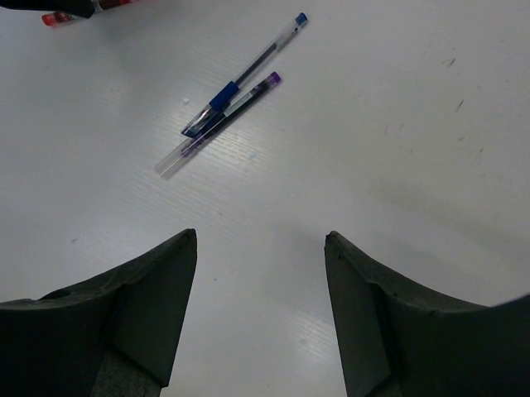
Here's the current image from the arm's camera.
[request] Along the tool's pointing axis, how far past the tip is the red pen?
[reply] Approx. 236 mm.
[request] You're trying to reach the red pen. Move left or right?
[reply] Left.
